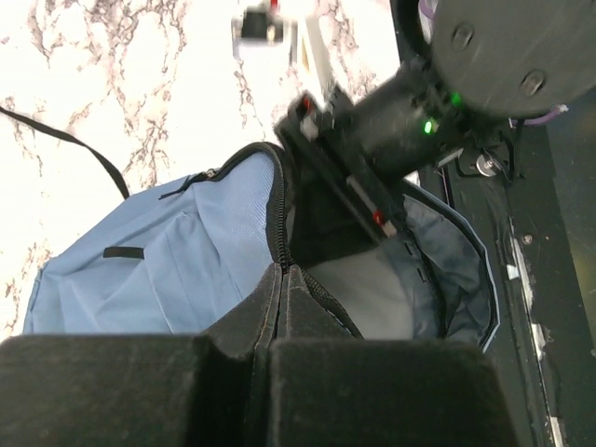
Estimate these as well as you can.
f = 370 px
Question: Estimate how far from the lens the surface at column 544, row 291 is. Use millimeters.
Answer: 407 millimeters.

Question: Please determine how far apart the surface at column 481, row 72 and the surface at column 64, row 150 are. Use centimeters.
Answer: 50 centimeters.

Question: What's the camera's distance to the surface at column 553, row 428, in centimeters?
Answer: 38 centimeters.

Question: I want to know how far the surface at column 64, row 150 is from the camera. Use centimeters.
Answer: 46 centimeters.

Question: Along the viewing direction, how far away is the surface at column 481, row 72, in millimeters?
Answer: 122 millimeters.

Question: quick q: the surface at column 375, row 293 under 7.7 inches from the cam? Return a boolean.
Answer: False

